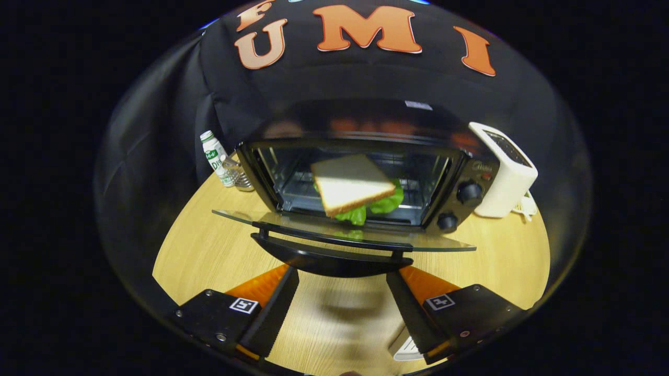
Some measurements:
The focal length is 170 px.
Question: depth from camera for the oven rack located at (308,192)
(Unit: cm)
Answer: Close to 29.6 centimeters.

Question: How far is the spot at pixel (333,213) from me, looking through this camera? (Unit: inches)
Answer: Looks like 7.5 inches.

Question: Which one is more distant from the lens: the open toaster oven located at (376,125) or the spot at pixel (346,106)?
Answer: The spot at pixel (346,106), it's more distant.

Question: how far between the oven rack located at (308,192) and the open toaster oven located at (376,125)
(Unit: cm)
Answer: That's roughly 17.9 centimeters.

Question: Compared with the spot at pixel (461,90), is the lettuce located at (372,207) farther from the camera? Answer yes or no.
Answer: no

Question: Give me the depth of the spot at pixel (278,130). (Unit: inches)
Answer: 7.3 inches, roughly.

